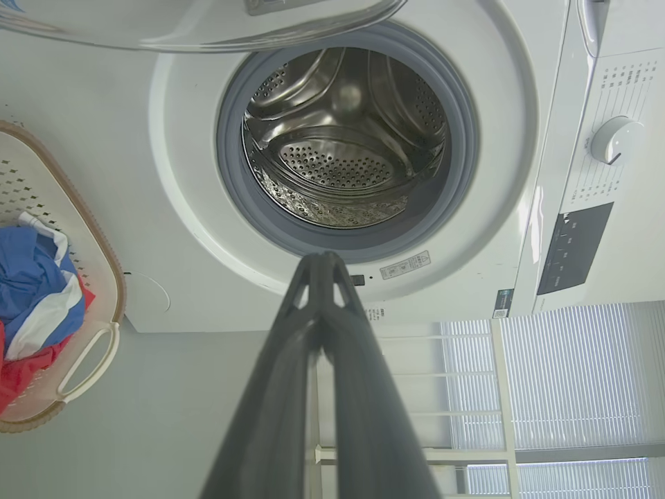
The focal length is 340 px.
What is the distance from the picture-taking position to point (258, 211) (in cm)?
51.2

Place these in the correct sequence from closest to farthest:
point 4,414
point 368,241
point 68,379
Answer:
point 4,414
point 68,379
point 368,241

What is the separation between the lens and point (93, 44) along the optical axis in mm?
368

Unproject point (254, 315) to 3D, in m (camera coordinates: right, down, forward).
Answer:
(-0.142, 0.120, 0.619)

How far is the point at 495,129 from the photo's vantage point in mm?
406

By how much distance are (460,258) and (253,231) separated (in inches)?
12.75

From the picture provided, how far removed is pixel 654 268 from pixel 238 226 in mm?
701

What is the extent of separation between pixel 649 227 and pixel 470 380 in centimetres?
167.6

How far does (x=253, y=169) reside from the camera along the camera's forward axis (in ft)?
1.616

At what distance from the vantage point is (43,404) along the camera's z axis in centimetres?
37.2

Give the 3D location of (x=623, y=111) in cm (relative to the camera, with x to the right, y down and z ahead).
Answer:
(34.9, -16.6, 38.5)

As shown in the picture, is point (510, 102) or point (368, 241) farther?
point (368, 241)

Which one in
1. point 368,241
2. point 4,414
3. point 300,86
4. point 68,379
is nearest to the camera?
point 4,414

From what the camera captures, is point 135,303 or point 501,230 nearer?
point 501,230

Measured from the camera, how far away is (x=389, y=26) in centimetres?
35.9

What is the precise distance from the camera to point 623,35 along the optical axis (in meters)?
0.336

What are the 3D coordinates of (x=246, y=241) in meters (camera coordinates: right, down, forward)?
(-0.138, -0.013, 0.540)

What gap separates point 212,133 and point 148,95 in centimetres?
8.3

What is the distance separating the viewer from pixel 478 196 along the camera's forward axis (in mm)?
462

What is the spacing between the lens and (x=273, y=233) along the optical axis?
0.534 metres

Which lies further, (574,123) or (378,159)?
(378,159)

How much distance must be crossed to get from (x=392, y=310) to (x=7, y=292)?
0.513 metres

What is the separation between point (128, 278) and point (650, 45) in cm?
79.7
